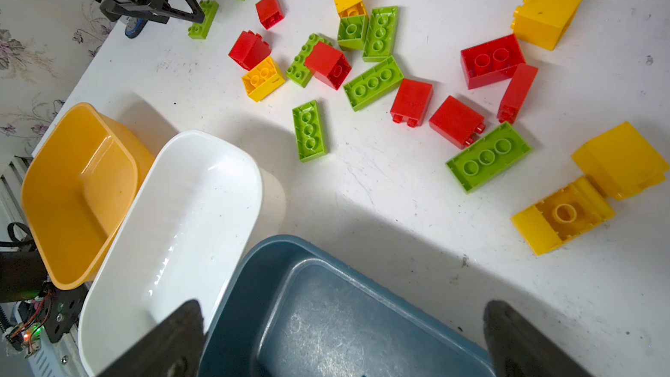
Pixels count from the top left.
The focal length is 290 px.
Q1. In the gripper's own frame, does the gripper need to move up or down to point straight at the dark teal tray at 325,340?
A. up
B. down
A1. B.

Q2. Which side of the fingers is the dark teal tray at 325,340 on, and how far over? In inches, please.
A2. Left by 0.5 inches

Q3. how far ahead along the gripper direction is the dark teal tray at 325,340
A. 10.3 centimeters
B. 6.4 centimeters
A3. A.

